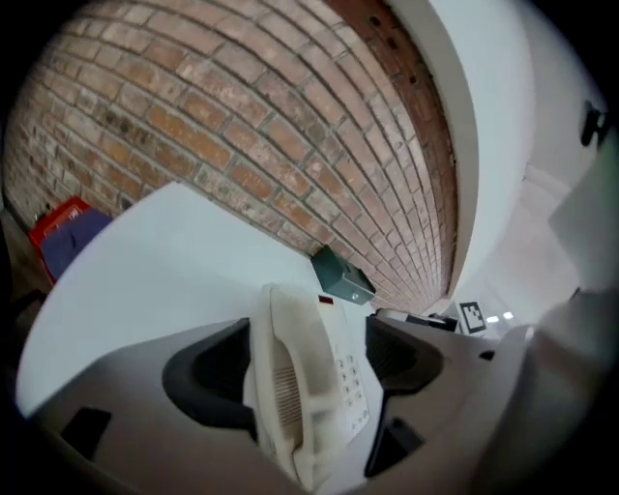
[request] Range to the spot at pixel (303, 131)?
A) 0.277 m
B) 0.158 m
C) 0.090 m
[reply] A
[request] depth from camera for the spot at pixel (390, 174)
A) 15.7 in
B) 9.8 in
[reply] A
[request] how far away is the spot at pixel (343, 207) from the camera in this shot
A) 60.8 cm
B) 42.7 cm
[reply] B
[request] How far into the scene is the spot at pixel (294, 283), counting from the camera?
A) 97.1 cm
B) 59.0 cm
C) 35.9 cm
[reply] C
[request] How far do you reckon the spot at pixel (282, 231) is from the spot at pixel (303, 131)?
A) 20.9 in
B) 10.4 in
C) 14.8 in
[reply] B
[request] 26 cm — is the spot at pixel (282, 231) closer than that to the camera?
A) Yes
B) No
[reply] B
